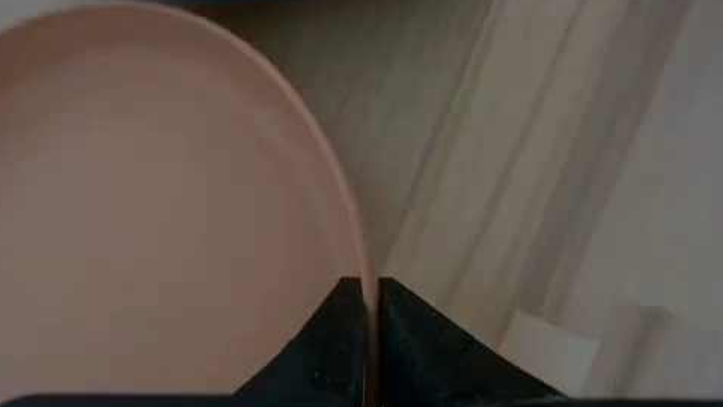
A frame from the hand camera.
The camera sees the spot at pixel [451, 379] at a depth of 6 centimeters.
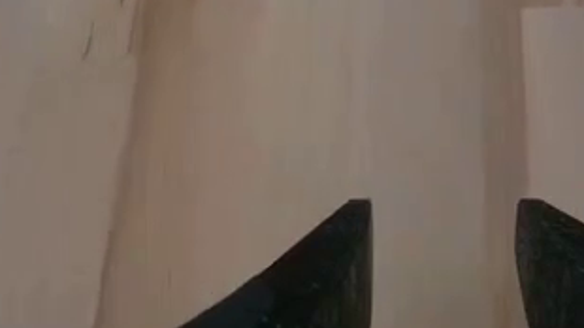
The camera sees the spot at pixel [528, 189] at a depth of 19 centimeters.
